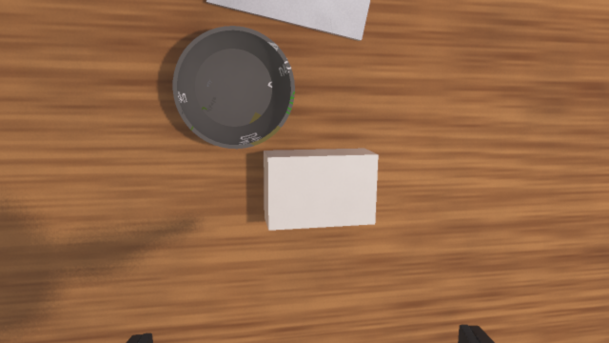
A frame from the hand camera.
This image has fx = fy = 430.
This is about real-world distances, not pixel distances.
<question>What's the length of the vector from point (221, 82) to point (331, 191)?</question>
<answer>7.9 cm.</answer>
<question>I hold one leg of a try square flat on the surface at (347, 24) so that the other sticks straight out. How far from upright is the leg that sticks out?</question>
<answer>0 deg.</answer>
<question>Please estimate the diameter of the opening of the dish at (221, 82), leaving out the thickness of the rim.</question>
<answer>5.4 cm.</answer>
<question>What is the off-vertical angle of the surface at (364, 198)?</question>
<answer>90 deg.</answer>
